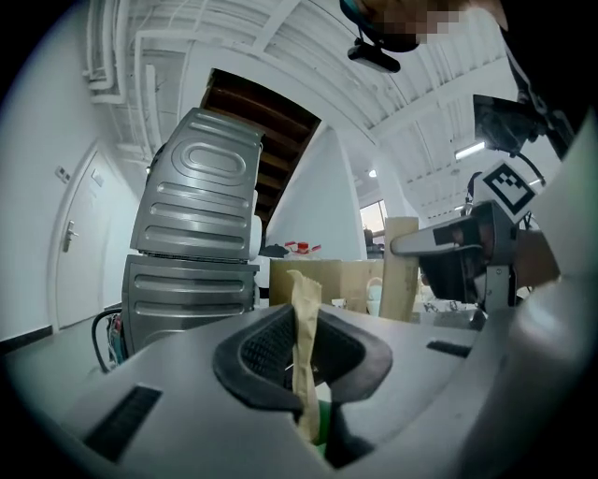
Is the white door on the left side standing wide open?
No, the white door on the left is closed.

what is distance of the spot at pixel [256, 123] to the camera
4.1ft

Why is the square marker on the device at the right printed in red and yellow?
The square marker on the right is actually black and white, not red and yellow.

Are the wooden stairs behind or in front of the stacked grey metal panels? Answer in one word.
Behind

